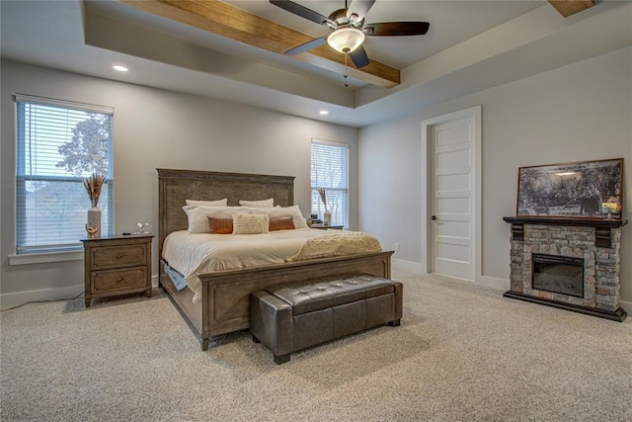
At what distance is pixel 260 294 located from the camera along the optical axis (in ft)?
8.21

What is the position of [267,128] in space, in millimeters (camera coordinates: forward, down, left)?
(5211, -1431, 854)

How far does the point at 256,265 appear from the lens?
103 inches

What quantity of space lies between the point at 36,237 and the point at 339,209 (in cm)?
471

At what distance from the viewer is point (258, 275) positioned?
2602 mm

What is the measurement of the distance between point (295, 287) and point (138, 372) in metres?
1.27

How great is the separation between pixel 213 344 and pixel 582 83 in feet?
15.9

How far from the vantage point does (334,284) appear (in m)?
2.67

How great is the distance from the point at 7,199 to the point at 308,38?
392 cm

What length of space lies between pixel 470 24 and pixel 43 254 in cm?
553

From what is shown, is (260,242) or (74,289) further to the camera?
(74,289)

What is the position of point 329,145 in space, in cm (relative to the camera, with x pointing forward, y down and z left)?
(605, -132, -27)

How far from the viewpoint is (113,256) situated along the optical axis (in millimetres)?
3488

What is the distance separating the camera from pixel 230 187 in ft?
15.6

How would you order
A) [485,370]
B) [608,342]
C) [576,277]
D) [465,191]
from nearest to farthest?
[485,370]
[608,342]
[576,277]
[465,191]

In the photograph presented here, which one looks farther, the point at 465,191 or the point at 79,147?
the point at 465,191

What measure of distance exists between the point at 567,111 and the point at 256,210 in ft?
13.5

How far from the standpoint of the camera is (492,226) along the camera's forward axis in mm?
4285

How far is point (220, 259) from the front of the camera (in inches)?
97.0

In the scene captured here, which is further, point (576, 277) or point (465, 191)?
point (465, 191)

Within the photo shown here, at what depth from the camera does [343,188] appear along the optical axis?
20.7 feet

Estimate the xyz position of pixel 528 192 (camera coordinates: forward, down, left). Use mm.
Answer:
(3861, -243, -2754)

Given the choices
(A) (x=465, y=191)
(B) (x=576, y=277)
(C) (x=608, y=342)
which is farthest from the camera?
(A) (x=465, y=191)
